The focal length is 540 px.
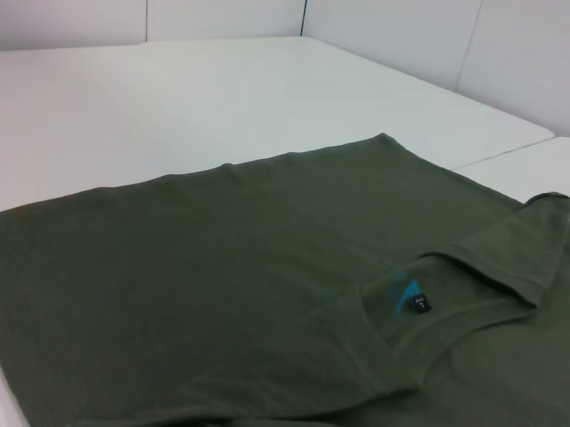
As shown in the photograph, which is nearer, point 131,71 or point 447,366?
point 447,366

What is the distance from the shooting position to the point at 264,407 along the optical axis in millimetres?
302

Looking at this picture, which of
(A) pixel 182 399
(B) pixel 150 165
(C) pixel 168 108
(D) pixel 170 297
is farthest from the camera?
(C) pixel 168 108

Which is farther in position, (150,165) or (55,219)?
(150,165)

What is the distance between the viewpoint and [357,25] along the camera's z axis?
109.5 centimetres

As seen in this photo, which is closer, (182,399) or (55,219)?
(182,399)

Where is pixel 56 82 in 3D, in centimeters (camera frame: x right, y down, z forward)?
(-29.0, -17.6, 71.4)

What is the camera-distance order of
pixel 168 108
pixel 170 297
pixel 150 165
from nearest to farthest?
pixel 170 297
pixel 150 165
pixel 168 108

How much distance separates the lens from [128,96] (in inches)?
27.86

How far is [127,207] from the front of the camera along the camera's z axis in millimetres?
471

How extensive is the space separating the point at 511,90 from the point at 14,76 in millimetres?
751

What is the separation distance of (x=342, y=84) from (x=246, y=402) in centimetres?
70.8

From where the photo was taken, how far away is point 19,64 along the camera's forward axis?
0.750 meters

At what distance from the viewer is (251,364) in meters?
0.329

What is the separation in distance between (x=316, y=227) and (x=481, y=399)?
0.205 metres

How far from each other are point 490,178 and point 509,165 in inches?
2.55

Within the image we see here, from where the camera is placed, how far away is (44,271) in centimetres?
38.1

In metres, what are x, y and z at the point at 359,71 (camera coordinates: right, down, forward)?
(0.148, -0.268, 1.005)

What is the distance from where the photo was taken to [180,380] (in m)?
0.313

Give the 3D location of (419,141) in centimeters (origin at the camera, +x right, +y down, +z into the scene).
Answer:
(18.7, -10.0, 72.9)

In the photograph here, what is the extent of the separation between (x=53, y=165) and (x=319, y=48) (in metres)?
0.725

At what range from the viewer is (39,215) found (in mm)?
440

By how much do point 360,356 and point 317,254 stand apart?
117mm
